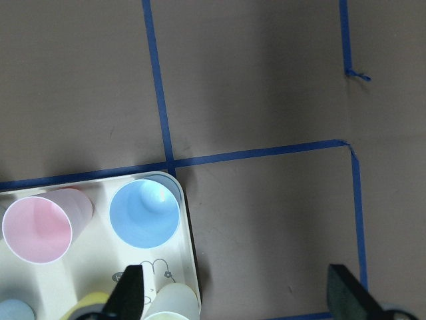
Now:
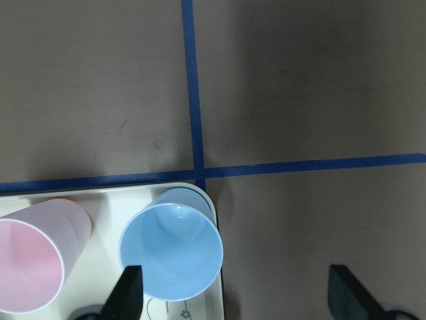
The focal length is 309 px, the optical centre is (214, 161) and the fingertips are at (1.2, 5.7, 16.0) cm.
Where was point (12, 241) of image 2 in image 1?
[35, 218]
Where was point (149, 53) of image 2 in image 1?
[127, 77]
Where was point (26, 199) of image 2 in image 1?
[44, 189]
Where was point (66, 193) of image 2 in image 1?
[73, 184]
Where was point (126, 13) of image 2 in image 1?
[108, 51]
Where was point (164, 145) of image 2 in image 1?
[142, 144]
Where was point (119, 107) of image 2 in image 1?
[108, 118]
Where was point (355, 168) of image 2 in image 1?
[287, 153]
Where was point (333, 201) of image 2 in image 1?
[272, 180]
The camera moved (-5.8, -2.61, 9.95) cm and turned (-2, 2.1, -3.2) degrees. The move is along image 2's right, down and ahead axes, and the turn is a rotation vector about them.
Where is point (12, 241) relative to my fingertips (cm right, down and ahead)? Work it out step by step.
Match in image 1: (35, 218)
Lens distortion: small
Corrected for the turn = (35, 218) rotated by (2, -2.1, 3.2) degrees = (18, 198)
Parallax in y = 198 - 241 = -43 px
Pixels from centre = 198 - 161 = 37 px
Depth = (focal length * move down - pixels from centre * move ahead) / parallax = (309 * (-2.61) - 37 * 9.95) / (-43) = (-806.49 - 368.15) / (-43) = -1174.64 / (-43) = 27.3 cm
Right of the camera = (x - centre x) * depth / focal length = (12 - 214) * 27.3 / 309 = -17.8 cm
Down from the camera = (y - centre y) * depth / focal length = (241 - 161) * 27.3 / 309 = 7.1 cm
From the fingertips = (right, down, depth) - fingertips = (-17.8, 7.1, 27.3) - (1.2, 5.7, 16.0) = (-19.0, 1.4, 11.3) cm
If I closed now, would that point be between the fingertips? no
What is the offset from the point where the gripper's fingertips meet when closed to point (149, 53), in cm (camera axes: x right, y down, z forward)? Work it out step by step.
Match in image 1: (127, 77)
Lens distortion: small
Corrected for the turn = (127, 77) rotated by (2, -2.1, 3.2) degrees = (119, 59)
Parallax in x = 119 - 149 = -30 px
Pixels from centre = 119 - 214 = -95 px
Depth = (focal length * move right - pixels from centre * move ahead) / parallax = (309 * (-5.8) - (-95) * 9.95) / (-30) = (-1792.2 - (-945.25)) / (-30) = -846.95 / (-30) = 28.2 cm
Right of the camera = (x - centre x) * depth / focal length = (149 - 214) * 28.2 / 309 = -5.9 cm
Down from the camera = (y - centre y) * depth / focal length = (53 - 161) * 28.2 / 309 = -9.9 cm
From the fingertips = (right, down, depth) - fingertips = (-5.9, -9.9, 28.2) - (1.2, 5.7, 16.0) = (-7.1, -15.6, 12.2) cm
If I closed now, would that point be between the fingertips? no
